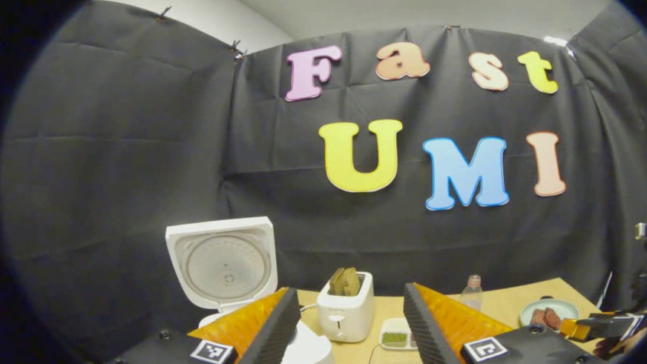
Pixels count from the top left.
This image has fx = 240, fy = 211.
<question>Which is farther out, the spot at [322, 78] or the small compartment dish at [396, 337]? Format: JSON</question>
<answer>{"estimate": "spot at [322, 78]"}</answer>
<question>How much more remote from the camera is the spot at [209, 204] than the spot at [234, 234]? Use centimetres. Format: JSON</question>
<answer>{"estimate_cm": 58.3}</answer>
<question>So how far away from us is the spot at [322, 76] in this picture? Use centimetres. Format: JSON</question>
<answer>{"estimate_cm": 106.1}</answer>
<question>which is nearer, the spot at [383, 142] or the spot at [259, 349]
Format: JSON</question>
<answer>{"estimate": "spot at [259, 349]"}</answer>
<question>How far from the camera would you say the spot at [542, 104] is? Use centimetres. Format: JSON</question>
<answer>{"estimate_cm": 70.7}</answer>
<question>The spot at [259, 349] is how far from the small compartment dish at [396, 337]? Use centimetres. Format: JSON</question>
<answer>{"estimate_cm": 69.0}</answer>
